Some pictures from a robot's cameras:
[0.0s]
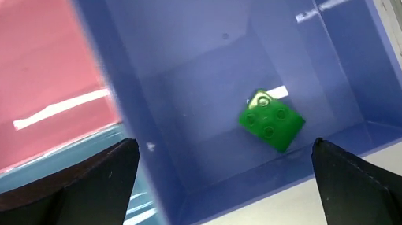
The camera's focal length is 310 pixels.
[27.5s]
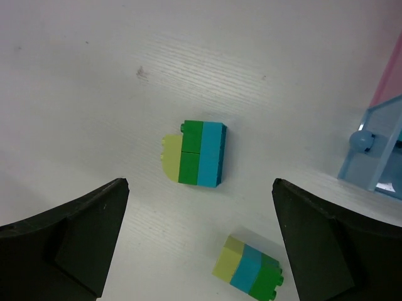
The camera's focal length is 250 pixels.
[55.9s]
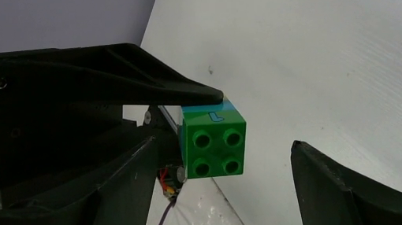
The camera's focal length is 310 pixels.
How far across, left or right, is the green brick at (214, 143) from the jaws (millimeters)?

left: 5 millimetres

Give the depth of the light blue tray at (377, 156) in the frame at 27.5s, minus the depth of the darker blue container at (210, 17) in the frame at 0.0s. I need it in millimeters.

-81 millimetres

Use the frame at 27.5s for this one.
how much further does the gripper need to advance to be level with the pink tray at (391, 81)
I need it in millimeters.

105 millimetres

